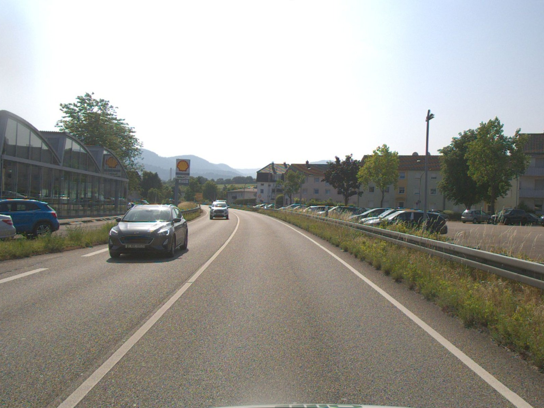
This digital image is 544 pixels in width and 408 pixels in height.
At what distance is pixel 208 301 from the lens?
875cm

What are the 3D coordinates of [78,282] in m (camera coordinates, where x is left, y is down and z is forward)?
(3.92, 1.51, 11.24)

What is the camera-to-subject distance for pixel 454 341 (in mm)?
6173

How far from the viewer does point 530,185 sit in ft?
241

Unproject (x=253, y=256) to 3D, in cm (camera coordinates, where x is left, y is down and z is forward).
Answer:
(55, 150, 1658)

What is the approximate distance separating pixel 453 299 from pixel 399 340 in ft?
6.38

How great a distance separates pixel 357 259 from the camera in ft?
50.7

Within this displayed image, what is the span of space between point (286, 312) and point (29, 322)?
3.51 m

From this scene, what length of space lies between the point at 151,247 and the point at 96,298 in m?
7.01

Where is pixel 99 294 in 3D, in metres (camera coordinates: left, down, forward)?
(3.02, 1.52, 9.75)

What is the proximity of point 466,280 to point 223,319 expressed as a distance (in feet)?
14.1

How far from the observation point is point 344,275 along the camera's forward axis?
12.1 m

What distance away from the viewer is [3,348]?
6115mm

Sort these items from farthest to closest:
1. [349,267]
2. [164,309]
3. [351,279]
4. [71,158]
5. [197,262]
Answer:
[71,158]
[197,262]
[349,267]
[351,279]
[164,309]

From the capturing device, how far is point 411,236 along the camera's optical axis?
42.3 ft

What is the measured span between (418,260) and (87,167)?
148 ft

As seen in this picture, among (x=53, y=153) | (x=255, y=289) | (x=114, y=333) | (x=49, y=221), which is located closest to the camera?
(x=114, y=333)

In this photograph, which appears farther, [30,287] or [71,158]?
[71,158]

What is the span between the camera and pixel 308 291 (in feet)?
32.5

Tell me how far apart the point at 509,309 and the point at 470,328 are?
545 millimetres

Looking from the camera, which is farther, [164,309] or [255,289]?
[255,289]

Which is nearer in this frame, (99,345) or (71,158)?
(99,345)

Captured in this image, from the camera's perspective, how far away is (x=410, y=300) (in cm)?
891
